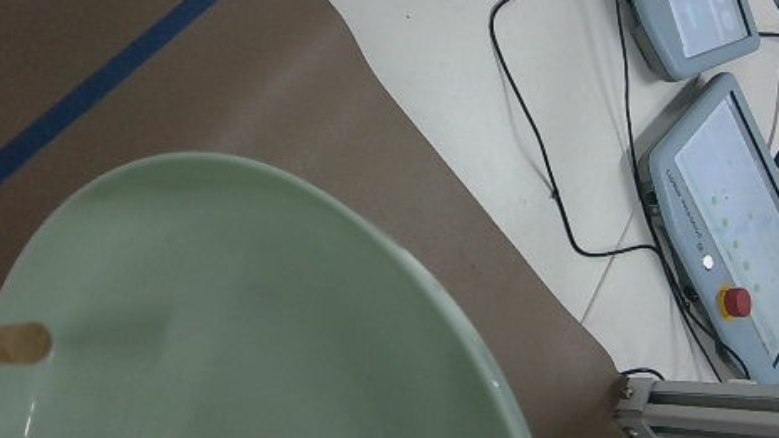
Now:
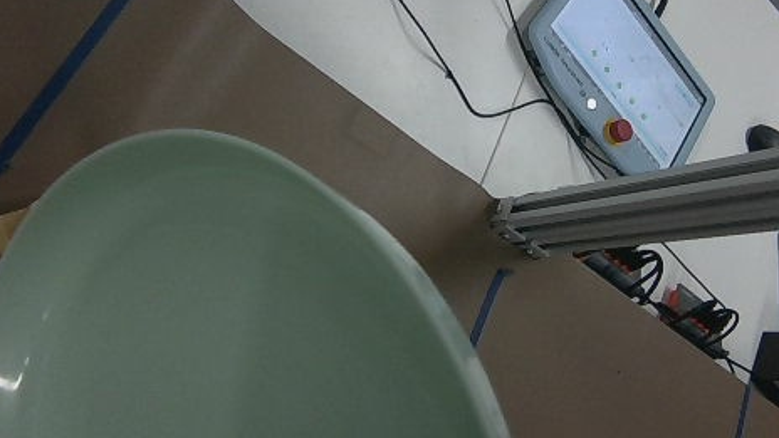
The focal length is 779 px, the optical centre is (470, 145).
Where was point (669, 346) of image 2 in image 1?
out of view
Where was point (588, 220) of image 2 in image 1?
out of view
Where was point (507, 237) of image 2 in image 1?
[635, 435]
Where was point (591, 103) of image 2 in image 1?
[708, 261]
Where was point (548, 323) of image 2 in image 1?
out of view
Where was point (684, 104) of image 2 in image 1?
out of view
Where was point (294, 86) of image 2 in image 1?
[406, 172]
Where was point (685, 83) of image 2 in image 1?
out of view
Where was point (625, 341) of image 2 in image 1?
out of view
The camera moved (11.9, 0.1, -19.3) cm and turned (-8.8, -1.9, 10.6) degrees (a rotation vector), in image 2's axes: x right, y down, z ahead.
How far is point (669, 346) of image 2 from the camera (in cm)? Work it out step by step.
Same point in image 1: out of view, so can't triangulate
Depth: about 85.8 cm
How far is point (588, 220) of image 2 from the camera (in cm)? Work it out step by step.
Same point in image 1: out of view, so can't triangulate
Depth: about 65.4 cm
